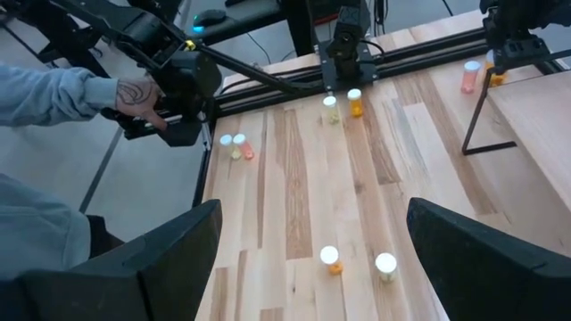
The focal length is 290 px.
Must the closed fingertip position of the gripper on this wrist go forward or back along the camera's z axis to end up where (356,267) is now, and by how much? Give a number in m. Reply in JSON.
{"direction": "forward", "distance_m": 0.341}

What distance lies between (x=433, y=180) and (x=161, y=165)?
1.896m

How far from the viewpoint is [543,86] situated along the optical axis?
37.6cm

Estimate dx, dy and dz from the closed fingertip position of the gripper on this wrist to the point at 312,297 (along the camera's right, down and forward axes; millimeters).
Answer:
(26, 190, 333)

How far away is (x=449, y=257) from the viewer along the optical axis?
0.271 ft

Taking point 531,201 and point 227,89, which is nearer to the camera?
point 531,201

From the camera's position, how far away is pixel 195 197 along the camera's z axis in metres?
0.631

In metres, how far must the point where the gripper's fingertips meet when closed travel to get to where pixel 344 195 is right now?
0.435

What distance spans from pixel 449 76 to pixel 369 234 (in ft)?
1.348

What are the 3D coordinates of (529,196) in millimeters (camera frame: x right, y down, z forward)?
(370, 53, 440)

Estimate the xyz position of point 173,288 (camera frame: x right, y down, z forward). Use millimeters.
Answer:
(-28, 31, 70)

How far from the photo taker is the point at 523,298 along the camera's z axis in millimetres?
60

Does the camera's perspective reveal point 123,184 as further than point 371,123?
Yes

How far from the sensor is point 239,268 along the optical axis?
1.653 feet

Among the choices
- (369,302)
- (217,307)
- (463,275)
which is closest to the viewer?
(463,275)

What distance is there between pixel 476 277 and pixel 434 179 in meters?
0.474

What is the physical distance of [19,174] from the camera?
2480 millimetres

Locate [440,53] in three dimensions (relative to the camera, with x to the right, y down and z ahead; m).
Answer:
(0.353, -0.255, 0.669)

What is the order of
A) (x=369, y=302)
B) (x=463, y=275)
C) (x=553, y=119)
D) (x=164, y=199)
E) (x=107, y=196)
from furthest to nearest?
(x=107, y=196) > (x=164, y=199) > (x=369, y=302) > (x=553, y=119) > (x=463, y=275)

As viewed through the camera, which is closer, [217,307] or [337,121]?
[217,307]

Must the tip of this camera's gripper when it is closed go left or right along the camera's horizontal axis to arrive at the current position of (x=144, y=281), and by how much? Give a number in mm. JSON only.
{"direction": "left", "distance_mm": 40}

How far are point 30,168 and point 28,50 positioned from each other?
1.451 metres

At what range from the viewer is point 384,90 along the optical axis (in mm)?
662

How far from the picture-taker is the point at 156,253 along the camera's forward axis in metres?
0.065

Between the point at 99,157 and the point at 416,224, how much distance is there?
2696 mm

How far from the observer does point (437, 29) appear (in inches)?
28.96

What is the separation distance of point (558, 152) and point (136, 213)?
1.982m
